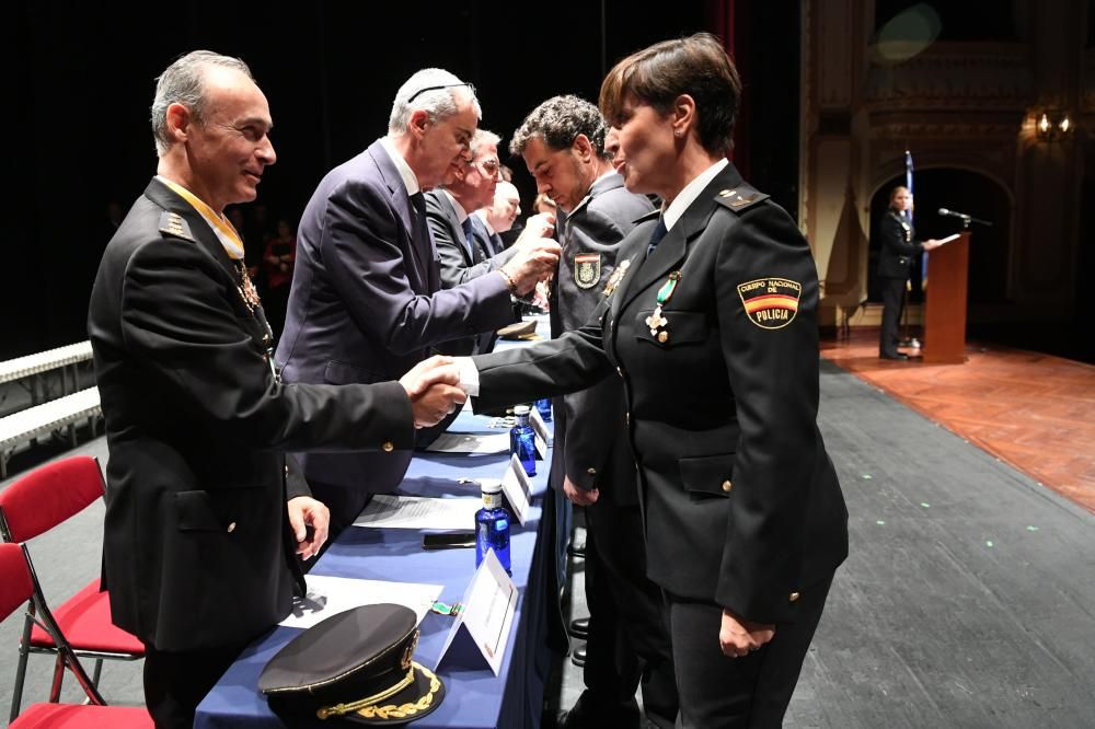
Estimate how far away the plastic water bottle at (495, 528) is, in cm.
174.6
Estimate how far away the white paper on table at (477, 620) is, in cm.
137.2
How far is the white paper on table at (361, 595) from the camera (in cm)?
158.9
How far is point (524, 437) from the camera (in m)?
2.484
